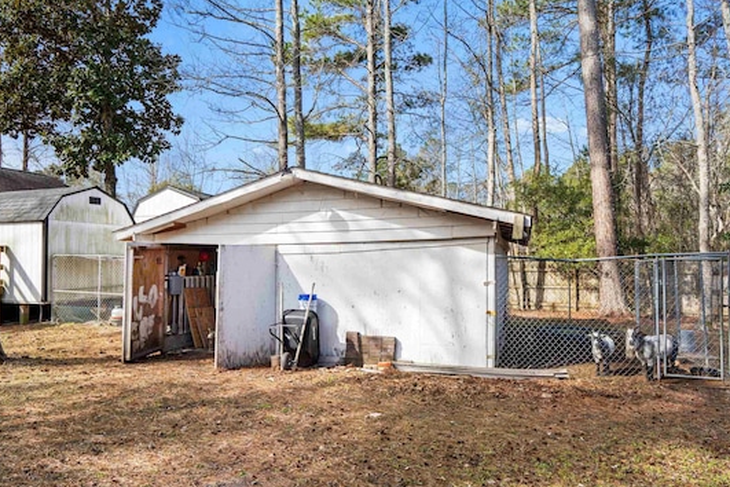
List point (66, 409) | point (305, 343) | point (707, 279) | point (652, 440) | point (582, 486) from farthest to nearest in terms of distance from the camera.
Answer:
point (707, 279) > point (305, 343) > point (66, 409) > point (652, 440) > point (582, 486)

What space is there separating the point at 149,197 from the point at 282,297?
1426 centimetres

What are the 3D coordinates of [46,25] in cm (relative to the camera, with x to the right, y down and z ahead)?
(-1204, -822, 1963)

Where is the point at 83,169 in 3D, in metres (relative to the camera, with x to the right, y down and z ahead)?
(-11.43, -2.98, 21.05)

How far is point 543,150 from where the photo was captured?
2169 centimetres

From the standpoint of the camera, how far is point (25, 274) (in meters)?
12.8

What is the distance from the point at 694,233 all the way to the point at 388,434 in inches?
862

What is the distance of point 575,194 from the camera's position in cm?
1501

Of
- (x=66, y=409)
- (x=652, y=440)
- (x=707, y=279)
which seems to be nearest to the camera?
(x=652, y=440)

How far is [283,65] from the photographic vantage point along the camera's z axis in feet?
43.4

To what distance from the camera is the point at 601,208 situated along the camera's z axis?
1117cm

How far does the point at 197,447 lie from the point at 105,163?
63.0ft

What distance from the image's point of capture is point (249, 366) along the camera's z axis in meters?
7.47

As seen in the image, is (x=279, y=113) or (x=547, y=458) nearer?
(x=547, y=458)

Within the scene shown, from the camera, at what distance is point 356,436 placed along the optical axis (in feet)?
14.6

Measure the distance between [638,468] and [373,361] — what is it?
13.3 feet

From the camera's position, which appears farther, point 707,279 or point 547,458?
point 707,279

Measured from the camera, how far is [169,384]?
6422 mm

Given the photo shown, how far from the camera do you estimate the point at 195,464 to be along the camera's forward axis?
12.5ft

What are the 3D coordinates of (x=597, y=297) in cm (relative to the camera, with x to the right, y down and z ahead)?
(644, 151, 1471)

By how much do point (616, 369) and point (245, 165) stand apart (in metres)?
10.1

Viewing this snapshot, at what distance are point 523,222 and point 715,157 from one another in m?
15.4

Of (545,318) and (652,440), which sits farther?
(545,318)
